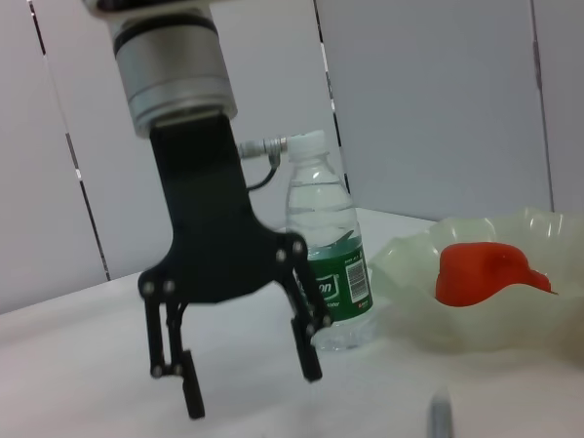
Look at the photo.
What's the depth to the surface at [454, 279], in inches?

18.2

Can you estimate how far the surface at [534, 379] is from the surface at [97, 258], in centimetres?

64.5

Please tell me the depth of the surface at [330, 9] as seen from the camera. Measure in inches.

35.5

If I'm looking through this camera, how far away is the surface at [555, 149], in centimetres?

61.3

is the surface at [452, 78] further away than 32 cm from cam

Yes

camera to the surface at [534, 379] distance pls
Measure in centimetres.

38.9

